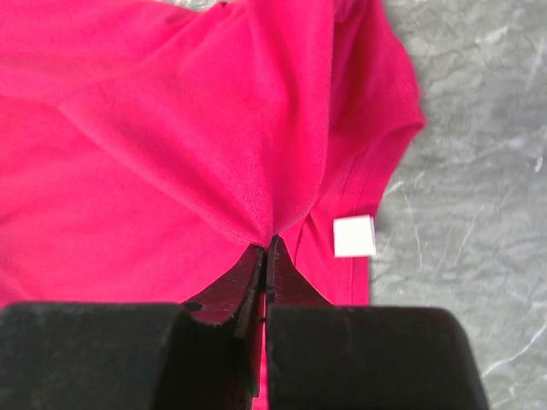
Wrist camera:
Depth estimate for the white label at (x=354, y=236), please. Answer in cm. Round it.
23 cm.

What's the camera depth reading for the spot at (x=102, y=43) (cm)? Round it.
23 cm.

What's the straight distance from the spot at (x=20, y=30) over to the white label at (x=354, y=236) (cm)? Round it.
27 cm.

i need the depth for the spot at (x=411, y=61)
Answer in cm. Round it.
21 cm.

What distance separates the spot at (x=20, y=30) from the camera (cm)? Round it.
23 cm.

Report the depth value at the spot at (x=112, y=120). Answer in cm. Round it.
19 cm.

